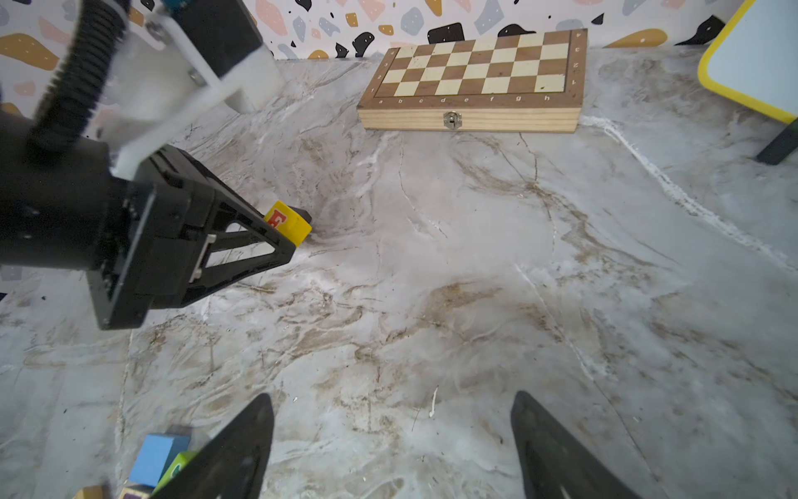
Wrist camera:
Q: In the tool frame, what's the up-or-down component of the offset to the blue block from the tool axis (millimeters)? Leave out the unit. Use signs: + is up.
A: -140
Q: How far does the hand have to reach forward to get level with the blue block (millimeters)? Leave out the unit.
A: 63
Q: Determine the left-right offset of the blue block from the fingertips. Answer in millimeters. Leave out the unit. Positive means left.
A: +182
